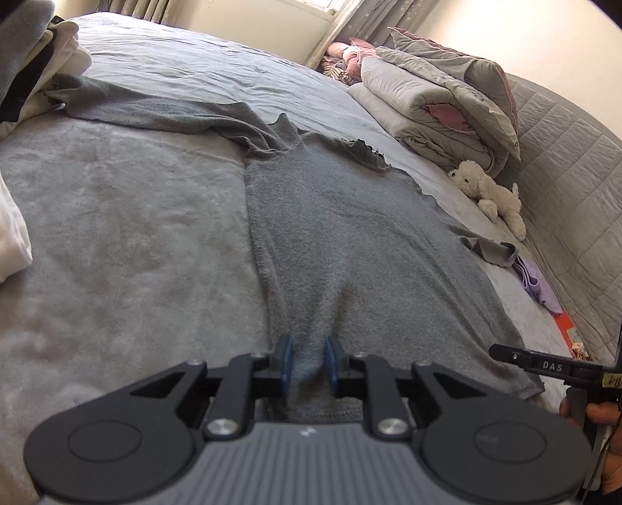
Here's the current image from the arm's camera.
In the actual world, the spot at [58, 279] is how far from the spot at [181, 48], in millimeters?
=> 892 mm.
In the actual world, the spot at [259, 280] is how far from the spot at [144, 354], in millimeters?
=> 91 mm.
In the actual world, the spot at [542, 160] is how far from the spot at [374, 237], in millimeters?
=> 1074 mm.
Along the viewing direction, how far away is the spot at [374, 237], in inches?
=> 12.1 in.
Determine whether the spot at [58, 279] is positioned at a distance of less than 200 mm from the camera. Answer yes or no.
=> Yes.
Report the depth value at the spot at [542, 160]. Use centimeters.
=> 79.9 cm.
